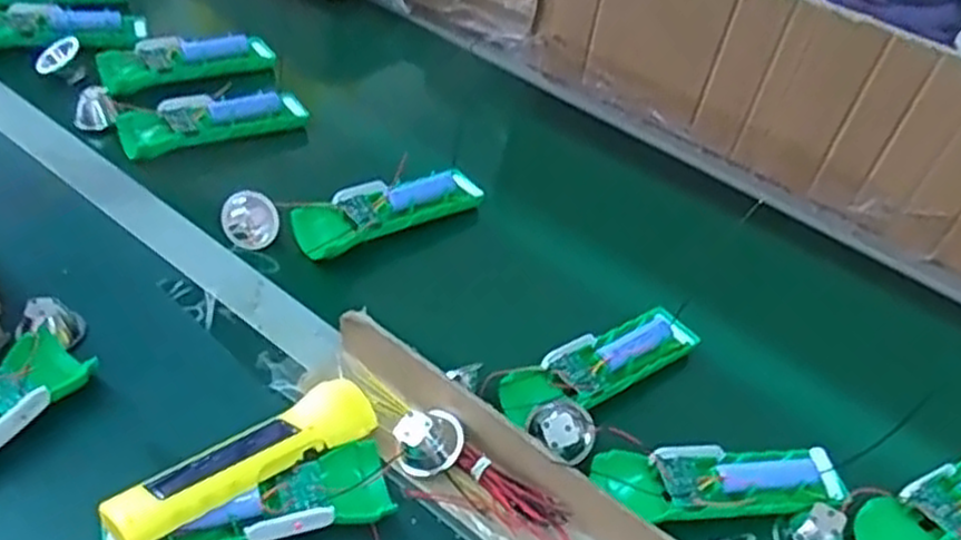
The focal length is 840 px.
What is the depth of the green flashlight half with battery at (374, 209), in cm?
68.4
